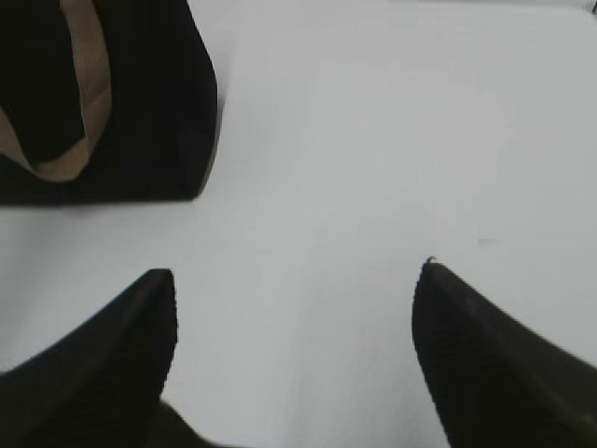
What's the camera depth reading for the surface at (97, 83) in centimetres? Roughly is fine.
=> 35 cm
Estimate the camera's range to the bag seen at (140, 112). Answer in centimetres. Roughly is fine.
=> 37 cm
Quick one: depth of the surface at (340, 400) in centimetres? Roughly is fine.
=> 31 cm
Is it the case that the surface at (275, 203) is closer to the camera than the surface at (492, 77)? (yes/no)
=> Yes
